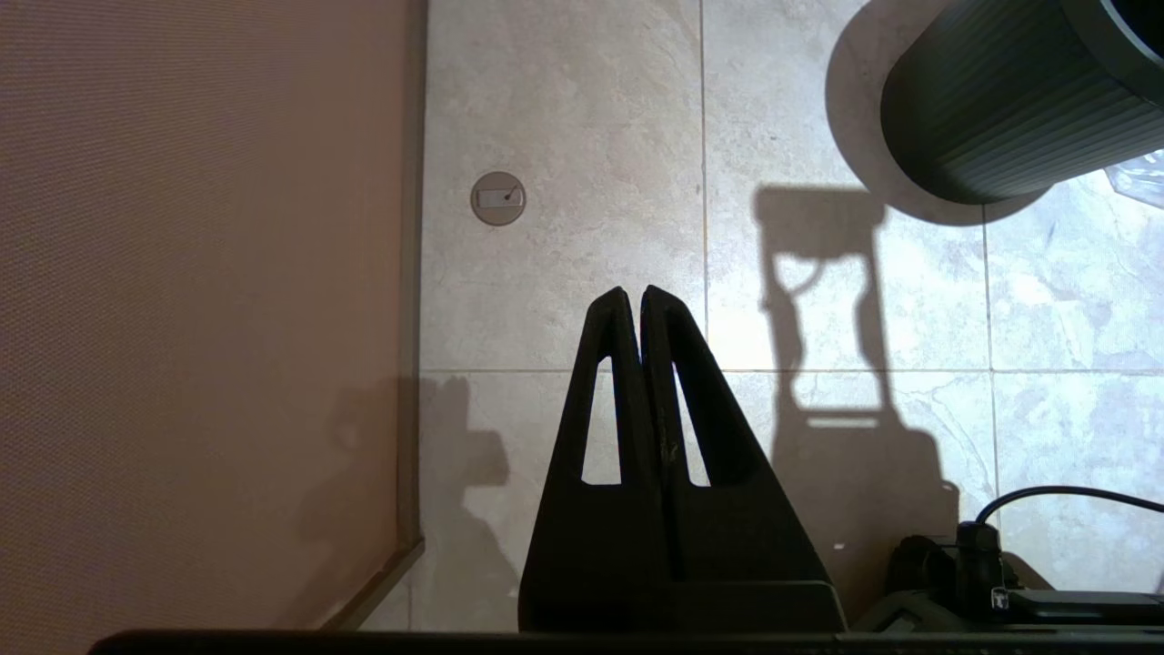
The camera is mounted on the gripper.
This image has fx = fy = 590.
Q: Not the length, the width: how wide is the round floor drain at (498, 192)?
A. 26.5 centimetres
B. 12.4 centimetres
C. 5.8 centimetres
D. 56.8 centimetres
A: C
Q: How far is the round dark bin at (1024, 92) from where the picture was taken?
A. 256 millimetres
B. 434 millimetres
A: B
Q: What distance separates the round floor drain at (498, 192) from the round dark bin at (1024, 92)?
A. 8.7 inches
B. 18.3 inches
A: B
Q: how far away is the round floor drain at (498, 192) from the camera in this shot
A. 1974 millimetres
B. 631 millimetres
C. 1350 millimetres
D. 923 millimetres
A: B
